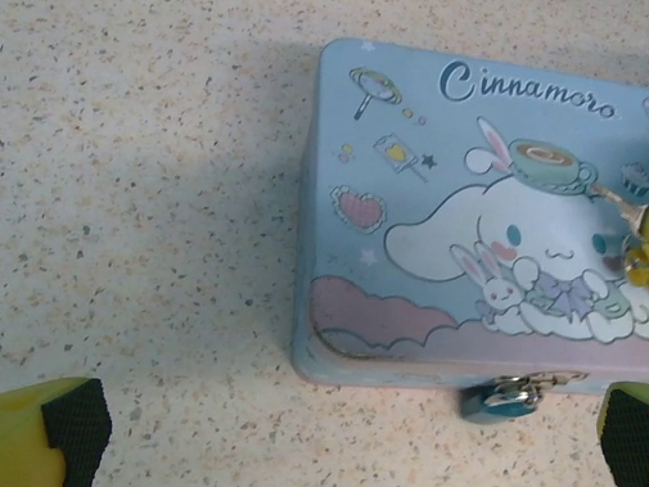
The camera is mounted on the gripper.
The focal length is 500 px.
Input: Compared with the tin at (446,159), is the table at (126,107) farther from the camera?
Output: yes
Input: Guess how far the spot at (453,424) is from the lens. Say it as you would aloud.
Output: twenty-two centimetres
Input: distance from camera to the padlock at (504,398)? Say it as you would aloud.
Output: nineteen centimetres
Input: Tell me if the spot at (162,284) is beyond 46 centimetres from the camera.
Output: no
Input: For this image, determine the depth of the spot at (103,436). Say it as you would aloud.
Output: ten centimetres
